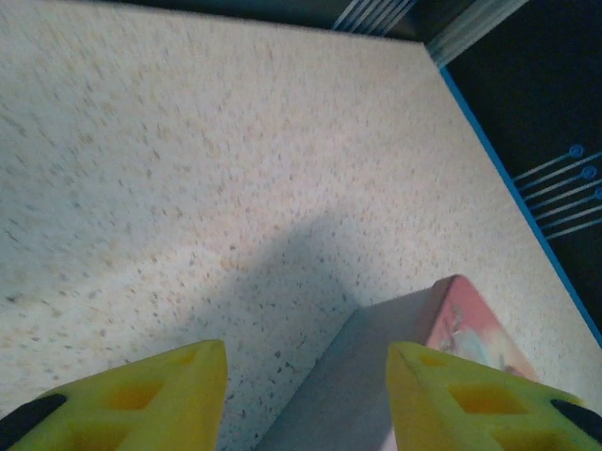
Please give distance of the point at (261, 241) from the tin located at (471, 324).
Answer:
~5.3 inches
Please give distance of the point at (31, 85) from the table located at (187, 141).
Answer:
~3.4 inches
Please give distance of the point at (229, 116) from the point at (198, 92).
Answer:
~1.1 inches
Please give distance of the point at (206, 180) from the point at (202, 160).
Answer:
~0.6 inches
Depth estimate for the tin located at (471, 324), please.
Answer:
~7.8 inches
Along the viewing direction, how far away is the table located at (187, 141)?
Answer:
~9.4 inches
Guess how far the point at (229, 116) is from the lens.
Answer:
~10.7 inches
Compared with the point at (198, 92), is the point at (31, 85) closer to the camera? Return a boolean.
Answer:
True
